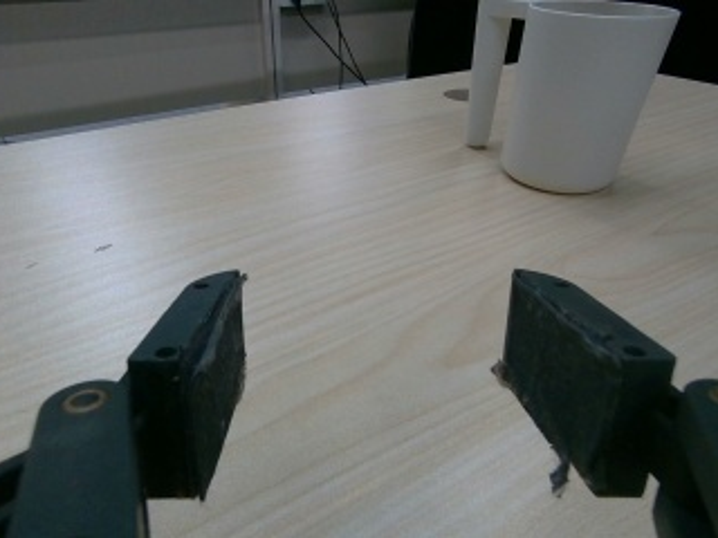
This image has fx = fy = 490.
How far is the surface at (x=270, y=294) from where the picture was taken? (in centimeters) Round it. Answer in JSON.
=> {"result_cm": 21}
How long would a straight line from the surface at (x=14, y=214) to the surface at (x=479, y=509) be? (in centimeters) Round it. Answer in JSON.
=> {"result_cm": 28}
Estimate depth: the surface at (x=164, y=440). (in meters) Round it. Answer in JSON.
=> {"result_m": 0.07}
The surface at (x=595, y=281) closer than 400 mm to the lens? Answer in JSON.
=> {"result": true}
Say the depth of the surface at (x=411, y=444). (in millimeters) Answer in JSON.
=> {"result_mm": 150}
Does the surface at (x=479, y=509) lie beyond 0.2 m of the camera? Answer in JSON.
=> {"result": false}
